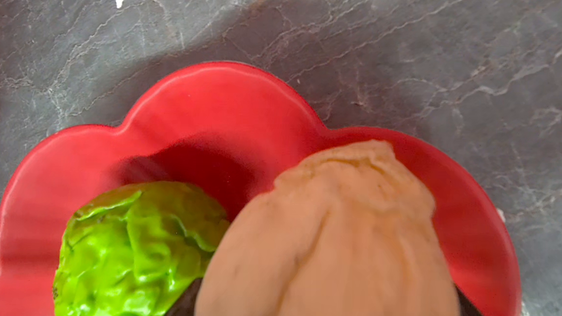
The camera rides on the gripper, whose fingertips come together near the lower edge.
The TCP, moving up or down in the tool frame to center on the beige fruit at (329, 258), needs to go 2.8cm up.
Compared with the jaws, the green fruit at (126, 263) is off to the left.
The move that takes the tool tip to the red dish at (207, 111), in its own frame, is 4.4cm left, 2.5cm up and 6.5cm forward.
